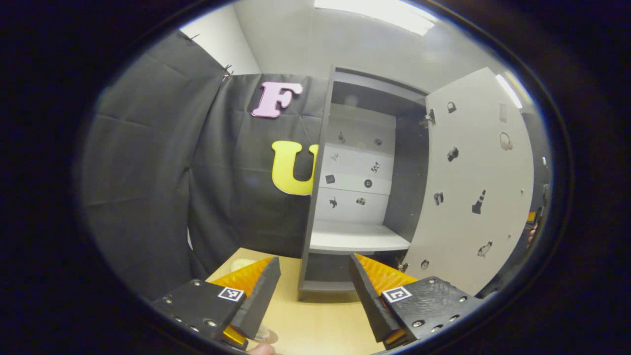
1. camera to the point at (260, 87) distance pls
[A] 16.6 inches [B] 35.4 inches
B
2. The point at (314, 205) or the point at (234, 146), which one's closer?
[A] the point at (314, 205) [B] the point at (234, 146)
A
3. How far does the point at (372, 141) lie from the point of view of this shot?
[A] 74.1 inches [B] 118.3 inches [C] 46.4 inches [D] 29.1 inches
D
